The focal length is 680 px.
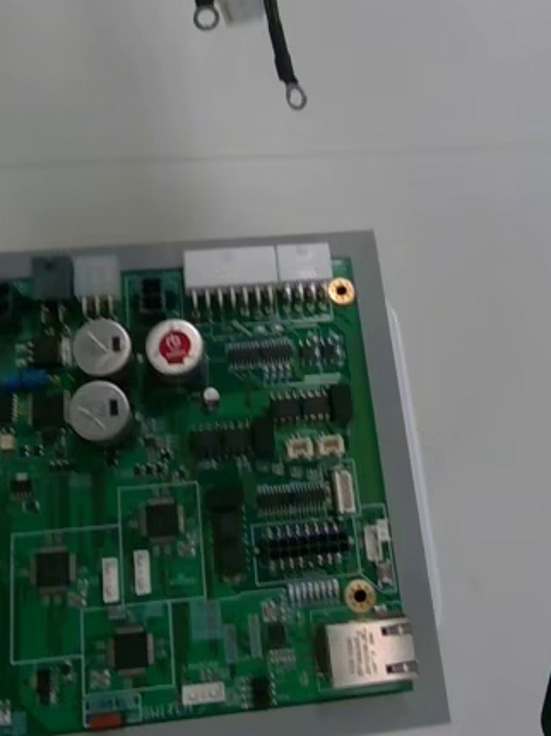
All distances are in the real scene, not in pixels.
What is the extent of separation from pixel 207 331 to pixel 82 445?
0.178 ft

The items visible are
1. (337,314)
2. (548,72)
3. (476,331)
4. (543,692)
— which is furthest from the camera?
(548,72)

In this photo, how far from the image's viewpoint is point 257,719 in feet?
0.66

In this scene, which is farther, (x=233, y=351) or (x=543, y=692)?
(x=543, y=692)

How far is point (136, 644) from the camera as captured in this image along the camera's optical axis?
20.2 centimetres

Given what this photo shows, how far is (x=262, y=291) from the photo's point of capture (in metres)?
0.23

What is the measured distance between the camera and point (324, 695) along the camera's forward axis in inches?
8.01

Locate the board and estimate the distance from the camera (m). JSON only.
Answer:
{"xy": [166, 510], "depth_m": 0.212}

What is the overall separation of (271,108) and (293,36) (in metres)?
0.06

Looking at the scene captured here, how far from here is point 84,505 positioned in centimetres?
21.1

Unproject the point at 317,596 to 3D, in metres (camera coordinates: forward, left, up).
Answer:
(0.210, -0.013, -0.069)

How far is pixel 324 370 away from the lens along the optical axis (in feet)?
0.74

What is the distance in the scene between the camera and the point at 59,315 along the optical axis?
0.713ft

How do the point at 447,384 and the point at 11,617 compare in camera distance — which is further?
the point at 447,384

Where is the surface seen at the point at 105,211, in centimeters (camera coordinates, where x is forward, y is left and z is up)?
(39.5, 10.2, 9.4)

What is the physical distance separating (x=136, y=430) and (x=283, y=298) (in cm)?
6.5

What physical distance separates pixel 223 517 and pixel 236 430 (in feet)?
0.09

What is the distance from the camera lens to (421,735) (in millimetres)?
335
